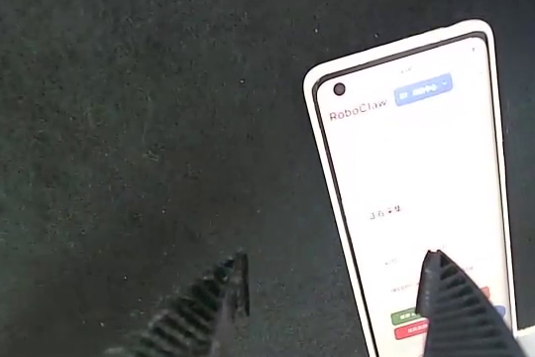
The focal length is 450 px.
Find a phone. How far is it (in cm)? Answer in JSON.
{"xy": [416, 192], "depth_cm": 19.0}
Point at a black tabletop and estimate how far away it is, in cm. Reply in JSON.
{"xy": [130, 125], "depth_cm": 17.6}
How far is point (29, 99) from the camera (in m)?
0.170
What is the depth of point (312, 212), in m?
0.194
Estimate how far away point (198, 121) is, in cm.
17.7
